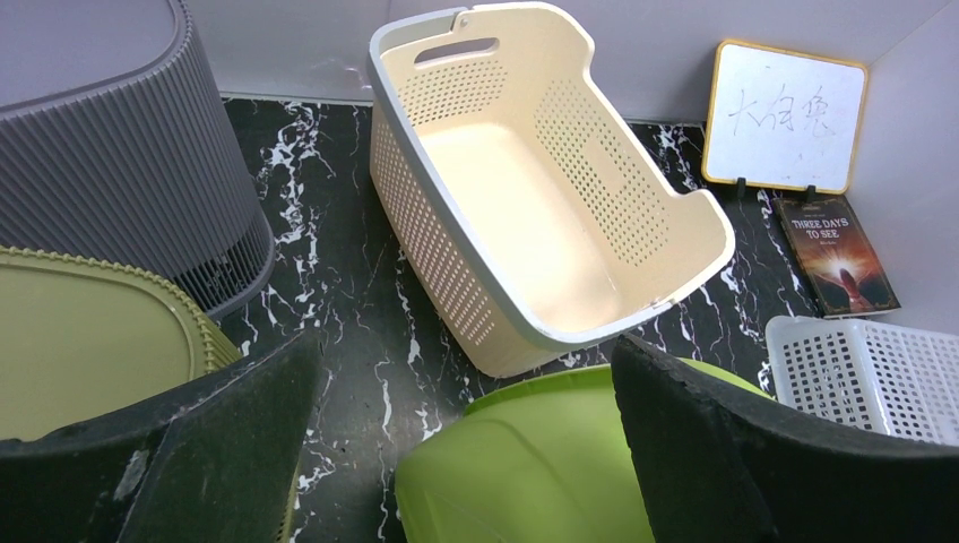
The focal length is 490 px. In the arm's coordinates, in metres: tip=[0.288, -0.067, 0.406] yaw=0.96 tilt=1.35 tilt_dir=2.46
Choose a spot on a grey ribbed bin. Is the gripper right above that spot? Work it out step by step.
Grey ribbed bin: at (128, 189)
Going straight down, the gripper lands at: (360, 465)
Error right in the image ≈ -0.182 m
Error up in the image ≈ 0.142 m
Image right, in the arm's axes = (cos(yaw), sin(yaw)) = (cos(0.96), sin(0.96)) = (0.574, 0.819)
Image up, in the arm's axes = (-sin(yaw), cos(yaw)) = (-0.819, 0.574)
Move = error right * image right + error up * image up = -0.182 * (0.574, 0.819) + 0.142 * (-0.819, 0.574) = (-0.221, -0.068) m
Goal = tip + move = (0.288, -0.067) + (-0.221, -0.068) = (0.067, -0.135) m
Distance to move = sqrt((-0.221)^2 + (-0.068)^2) = 0.231 m
Lined up (within 0.02 m)? 0.231 >= 0.02, so no
